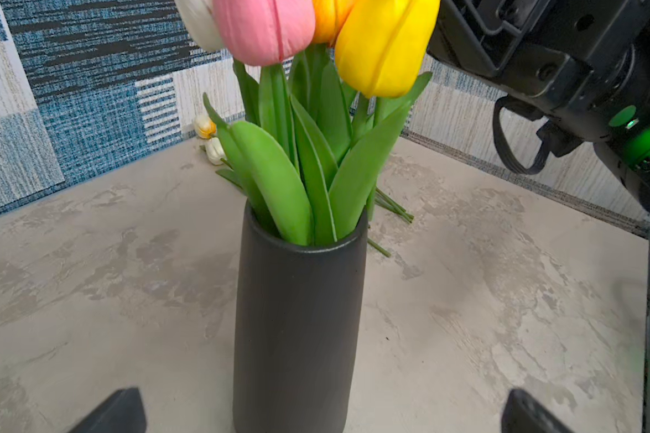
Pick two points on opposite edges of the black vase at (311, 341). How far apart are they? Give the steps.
Actual span ≈ 7.7 cm
Opposite edges: (234, 335), (356, 345)
Apparent span = √((356 − 234)² + (345 − 335)²) = 122 px
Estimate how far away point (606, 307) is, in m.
0.457
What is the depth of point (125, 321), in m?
0.388
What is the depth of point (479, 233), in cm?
54.9
